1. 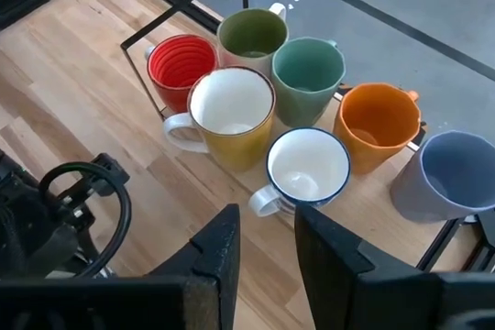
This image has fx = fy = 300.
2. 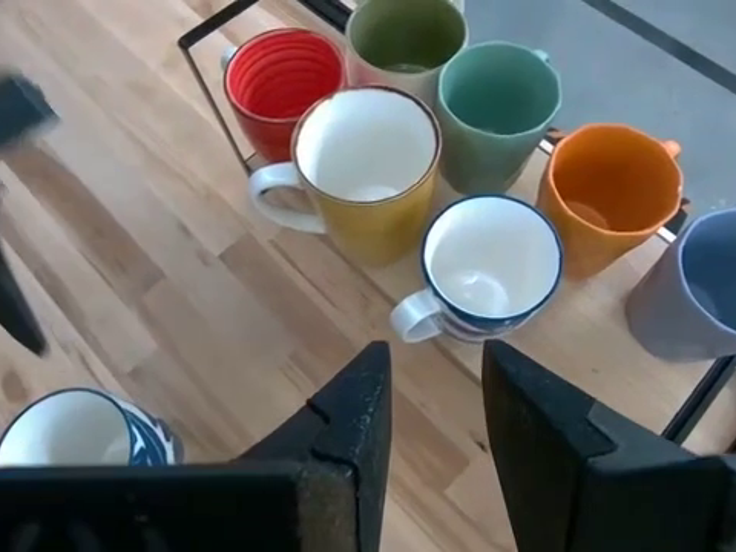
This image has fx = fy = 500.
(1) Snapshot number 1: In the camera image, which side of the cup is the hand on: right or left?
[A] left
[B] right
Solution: A
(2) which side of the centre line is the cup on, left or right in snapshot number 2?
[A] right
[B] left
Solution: B
